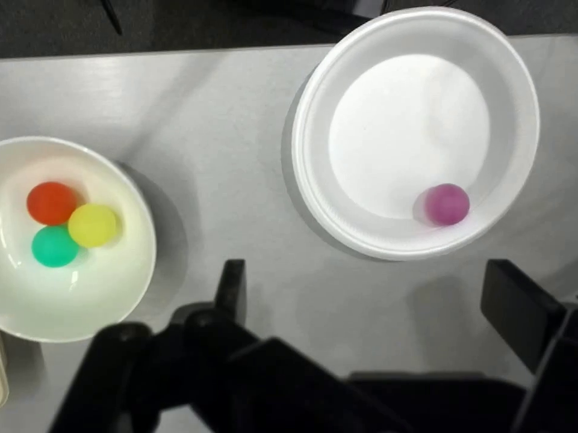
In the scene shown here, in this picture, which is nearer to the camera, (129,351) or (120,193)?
(129,351)

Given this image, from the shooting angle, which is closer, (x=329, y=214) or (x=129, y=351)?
(x=129, y=351)

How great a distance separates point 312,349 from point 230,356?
408mm

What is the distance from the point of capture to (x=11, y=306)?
388 millimetres

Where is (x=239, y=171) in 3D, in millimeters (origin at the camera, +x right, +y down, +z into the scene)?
(-48, -45, 432)

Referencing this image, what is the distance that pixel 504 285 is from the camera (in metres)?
0.146

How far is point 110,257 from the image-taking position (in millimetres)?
427

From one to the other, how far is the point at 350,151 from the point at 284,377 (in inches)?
14.23

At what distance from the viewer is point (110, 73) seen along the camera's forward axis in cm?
40.3

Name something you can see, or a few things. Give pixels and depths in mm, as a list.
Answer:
- yellow ball (93,225): 396 mm
- white plate (408,127): 429 mm
- bowl (41,297): 407 mm
- purple ball (447,204): 420 mm
- green ball (55,246): 395 mm
- red ball (52,202): 389 mm

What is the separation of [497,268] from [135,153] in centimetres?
35.7

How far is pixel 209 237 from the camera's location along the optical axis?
446mm

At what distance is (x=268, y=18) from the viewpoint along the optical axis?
112.8cm

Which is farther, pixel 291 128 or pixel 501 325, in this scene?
pixel 291 128

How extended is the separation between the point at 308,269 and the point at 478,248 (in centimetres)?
17.8

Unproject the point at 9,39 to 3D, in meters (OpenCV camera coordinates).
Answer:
(-0.708, -0.449, 1.104)

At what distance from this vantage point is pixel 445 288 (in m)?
0.474

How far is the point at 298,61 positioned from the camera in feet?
1.344
